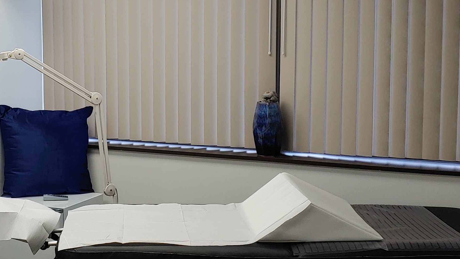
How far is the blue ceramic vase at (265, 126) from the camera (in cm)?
378.2
